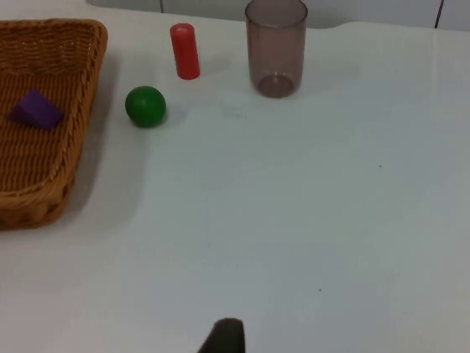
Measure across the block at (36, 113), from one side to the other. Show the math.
Physical span: about 3.5 cm
Edge pixels: (28, 125), (48, 100)
Apparent span = sqrt((48 - 28)^2 + (125 - 100)^2) = 32 px
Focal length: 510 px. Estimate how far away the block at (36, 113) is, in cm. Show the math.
Depth = focal length * physical span / apparent span = 510 * 3.5 / 32 = 55.8 cm
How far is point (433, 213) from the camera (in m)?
0.501
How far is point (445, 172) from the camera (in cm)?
54.0
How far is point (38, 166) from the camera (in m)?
0.534
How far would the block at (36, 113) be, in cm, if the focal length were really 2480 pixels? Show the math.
Depth = focal length * physical span / apparent span = 2480 * 3.5 / 32 = 271.2 cm
